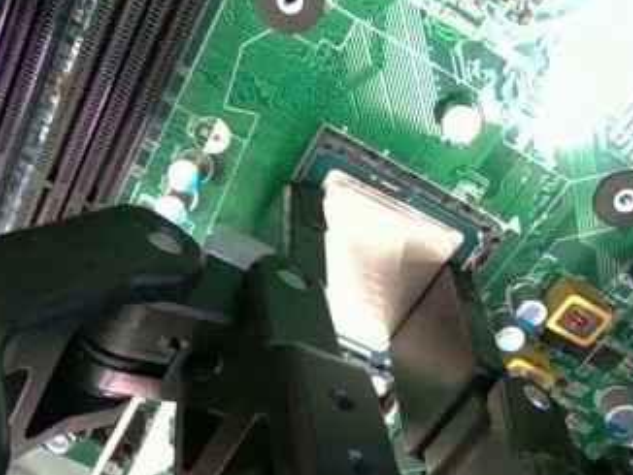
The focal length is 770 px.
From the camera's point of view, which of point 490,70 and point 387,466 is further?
point 490,70

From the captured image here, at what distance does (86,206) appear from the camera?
154 millimetres

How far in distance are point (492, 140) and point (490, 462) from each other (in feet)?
0.213

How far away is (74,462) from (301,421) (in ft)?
0.428

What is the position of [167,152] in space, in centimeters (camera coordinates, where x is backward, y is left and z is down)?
(-15.4, 2.9, -1.7)

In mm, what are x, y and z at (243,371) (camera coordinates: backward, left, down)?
(-100, 10, 18)

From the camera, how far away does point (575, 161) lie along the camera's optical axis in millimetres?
151

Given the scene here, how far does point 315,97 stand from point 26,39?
0.053 m

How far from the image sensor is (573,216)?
15.6cm

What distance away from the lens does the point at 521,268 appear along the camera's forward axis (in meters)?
0.162

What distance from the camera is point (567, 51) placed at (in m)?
0.142

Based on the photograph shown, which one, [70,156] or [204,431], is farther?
[70,156]

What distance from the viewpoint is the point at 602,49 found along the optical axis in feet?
0.463

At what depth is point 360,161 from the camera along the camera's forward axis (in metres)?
0.150

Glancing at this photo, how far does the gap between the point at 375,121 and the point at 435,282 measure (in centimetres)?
3.4

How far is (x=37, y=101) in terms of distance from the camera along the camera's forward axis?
0.148 metres

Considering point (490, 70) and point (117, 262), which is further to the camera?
point (490, 70)

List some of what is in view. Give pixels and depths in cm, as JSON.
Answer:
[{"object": "cpu", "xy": [381, 241], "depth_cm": 15.4}]
